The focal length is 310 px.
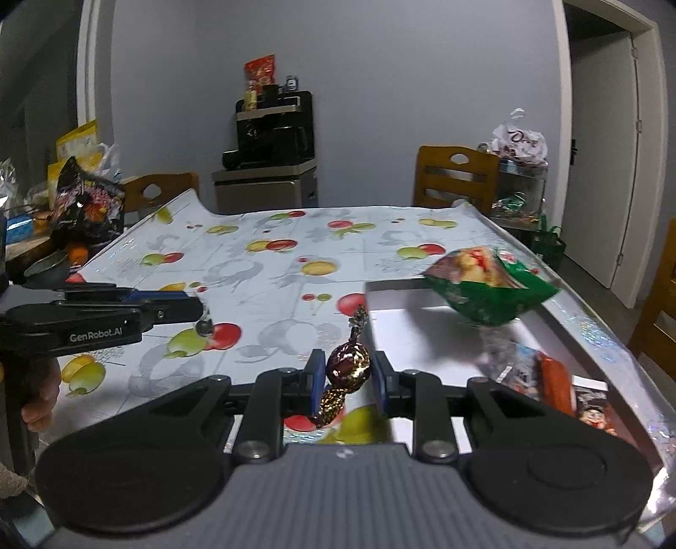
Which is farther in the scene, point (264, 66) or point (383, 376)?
point (264, 66)

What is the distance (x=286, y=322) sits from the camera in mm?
369

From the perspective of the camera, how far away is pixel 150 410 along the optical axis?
0.063 metres

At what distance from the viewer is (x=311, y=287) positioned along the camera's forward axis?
0.443 meters

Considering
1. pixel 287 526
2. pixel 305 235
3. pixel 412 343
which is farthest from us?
pixel 305 235

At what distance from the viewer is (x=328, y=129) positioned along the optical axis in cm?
144.8

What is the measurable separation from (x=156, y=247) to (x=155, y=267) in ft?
0.328

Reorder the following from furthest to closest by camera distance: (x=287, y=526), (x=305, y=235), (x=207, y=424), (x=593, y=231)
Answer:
(x=593, y=231), (x=305, y=235), (x=207, y=424), (x=287, y=526)

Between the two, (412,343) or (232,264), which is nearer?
(412,343)

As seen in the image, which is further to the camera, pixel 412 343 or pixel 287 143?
pixel 287 143

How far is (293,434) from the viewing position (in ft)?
0.744

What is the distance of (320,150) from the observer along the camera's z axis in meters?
1.501

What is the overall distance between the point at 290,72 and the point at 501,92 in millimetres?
1084

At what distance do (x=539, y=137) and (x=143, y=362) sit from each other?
1.603 m

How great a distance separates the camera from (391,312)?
36.6 cm

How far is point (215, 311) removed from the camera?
0.392 metres

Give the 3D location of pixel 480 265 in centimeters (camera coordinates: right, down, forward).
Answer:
(12.3, -1.5, 26.6)

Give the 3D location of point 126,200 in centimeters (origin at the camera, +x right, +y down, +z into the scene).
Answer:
(-74.9, -28.2, 86.3)

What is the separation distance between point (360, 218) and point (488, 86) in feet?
3.876

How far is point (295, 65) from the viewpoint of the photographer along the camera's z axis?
1.311m

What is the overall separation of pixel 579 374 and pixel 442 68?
1.539m

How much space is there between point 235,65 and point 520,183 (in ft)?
5.314

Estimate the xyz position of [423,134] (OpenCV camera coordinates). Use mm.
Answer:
(396, -732, 1400)
